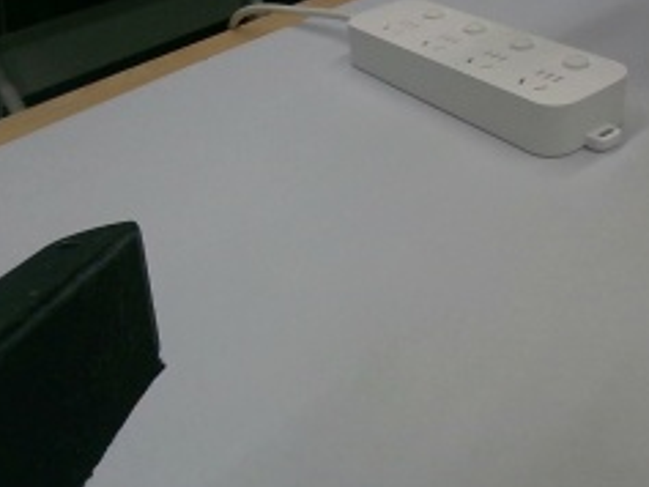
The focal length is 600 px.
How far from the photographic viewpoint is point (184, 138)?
1.334 ft

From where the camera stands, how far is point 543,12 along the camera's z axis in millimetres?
491

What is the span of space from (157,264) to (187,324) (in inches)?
2.02

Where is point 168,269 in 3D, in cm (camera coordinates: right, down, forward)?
(-7.4, 1.3, 29.7)

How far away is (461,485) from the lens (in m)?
0.18

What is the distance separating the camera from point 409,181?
32.1 centimetres

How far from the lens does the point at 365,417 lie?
0.21m

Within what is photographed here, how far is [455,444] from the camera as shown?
19.1 cm

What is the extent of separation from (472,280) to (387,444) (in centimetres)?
8.7

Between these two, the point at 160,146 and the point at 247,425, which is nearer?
the point at 247,425

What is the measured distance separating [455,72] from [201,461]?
0.26m

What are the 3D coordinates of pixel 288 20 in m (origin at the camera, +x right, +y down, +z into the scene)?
(-0.031, -0.205, 0.564)

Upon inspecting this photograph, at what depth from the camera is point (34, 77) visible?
1180mm

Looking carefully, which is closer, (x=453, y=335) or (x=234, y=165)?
(x=453, y=335)

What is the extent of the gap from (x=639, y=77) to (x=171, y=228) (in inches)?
12.08

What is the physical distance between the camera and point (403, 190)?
12.42 inches

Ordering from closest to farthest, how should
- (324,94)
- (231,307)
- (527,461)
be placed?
(527,461) → (231,307) → (324,94)

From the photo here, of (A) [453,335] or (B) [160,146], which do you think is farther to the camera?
(B) [160,146]

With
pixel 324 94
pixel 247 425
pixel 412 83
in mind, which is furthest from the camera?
pixel 324 94

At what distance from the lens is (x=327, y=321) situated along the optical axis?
250 millimetres

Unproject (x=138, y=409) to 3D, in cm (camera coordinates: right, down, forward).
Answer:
(-6.9, 6.2, 22.9)

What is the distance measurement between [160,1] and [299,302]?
1067mm
